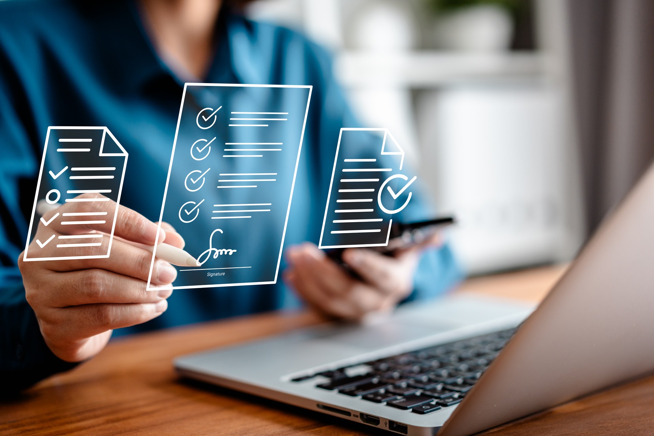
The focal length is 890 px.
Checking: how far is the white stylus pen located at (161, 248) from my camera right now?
about 64.3 centimetres
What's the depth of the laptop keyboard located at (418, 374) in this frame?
about 72.4 centimetres
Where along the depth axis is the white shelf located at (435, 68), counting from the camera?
about 190.2 centimetres
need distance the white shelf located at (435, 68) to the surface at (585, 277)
about 136.4 centimetres
